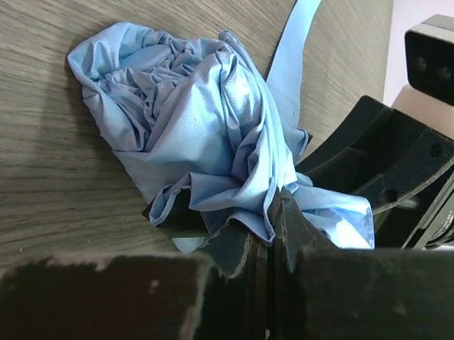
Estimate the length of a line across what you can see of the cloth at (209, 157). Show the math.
Actual span ≈ 5.4 cm
Edge pixels: (152, 204), (276, 105)
Span in pixels = √((276 - 152)² + (204 - 105)²) = 159 px
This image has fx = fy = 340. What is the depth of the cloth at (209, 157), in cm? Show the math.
Distance from the camera = focal length × actual span / span in pixels = 340 × 5.4 / 159 = 11.5 cm
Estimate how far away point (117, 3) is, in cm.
12.3
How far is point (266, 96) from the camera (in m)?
0.118
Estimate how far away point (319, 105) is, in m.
0.336
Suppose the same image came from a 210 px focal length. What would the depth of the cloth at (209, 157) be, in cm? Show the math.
Distance from the camera = focal length × actual span / span in pixels = 210 × 5.4 / 159 = 7.1 cm
